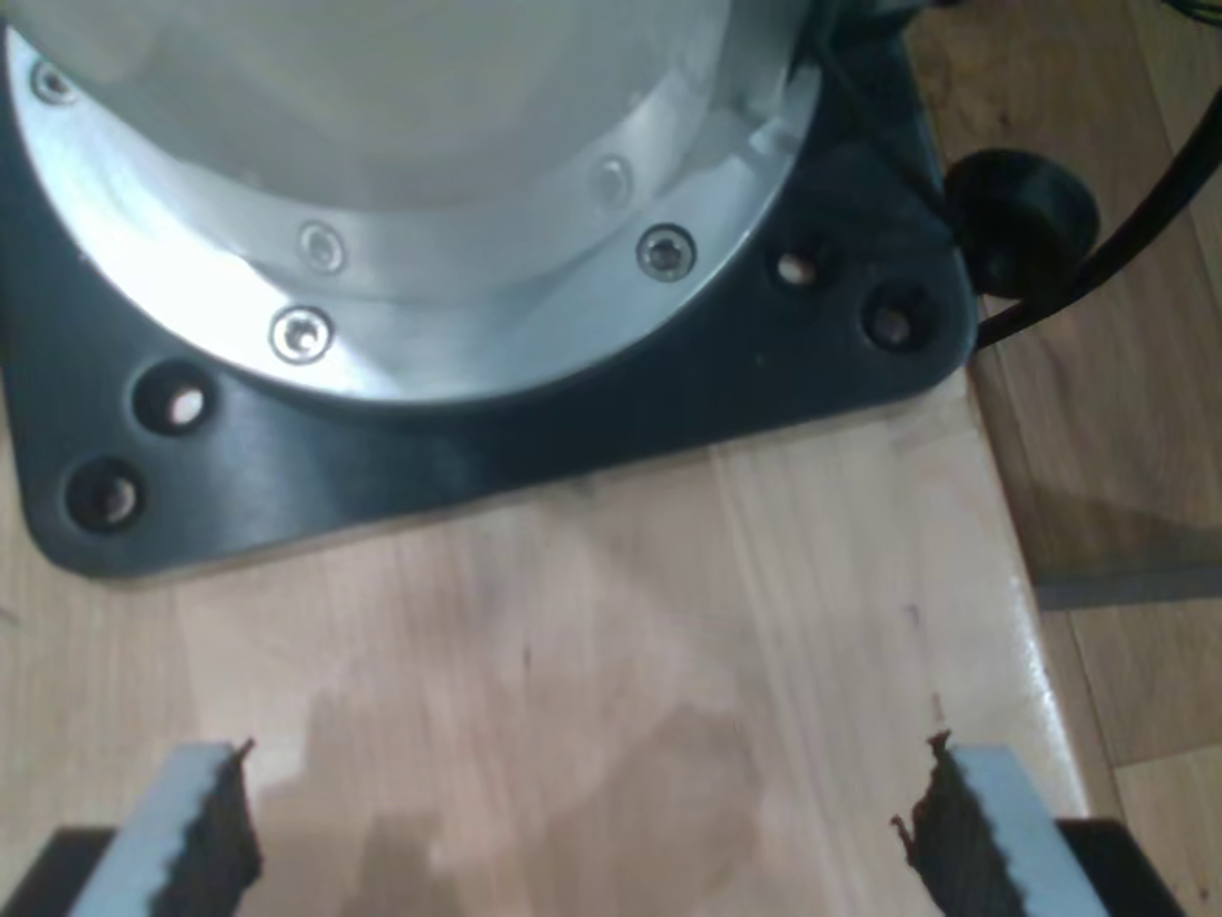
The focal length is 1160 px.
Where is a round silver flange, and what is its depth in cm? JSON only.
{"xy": [499, 297], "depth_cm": 16.6}
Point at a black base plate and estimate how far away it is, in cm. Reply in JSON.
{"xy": [281, 467], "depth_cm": 17.4}
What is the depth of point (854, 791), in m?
0.172
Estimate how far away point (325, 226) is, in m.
0.156
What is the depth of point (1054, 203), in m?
0.177
